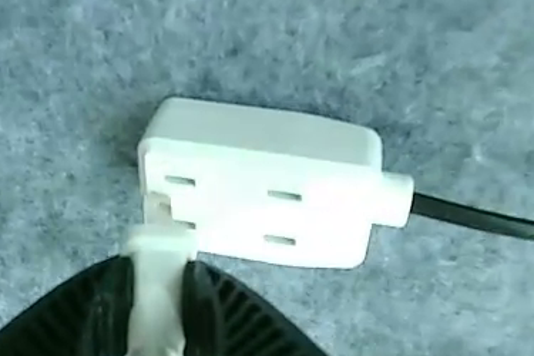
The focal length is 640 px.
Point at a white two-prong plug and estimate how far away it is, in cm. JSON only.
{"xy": [154, 341], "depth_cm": 11.9}
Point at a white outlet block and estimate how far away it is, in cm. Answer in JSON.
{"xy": [269, 191], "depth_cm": 13.1}
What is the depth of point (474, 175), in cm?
14.5
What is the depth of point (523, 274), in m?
0.157
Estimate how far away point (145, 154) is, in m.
0.131
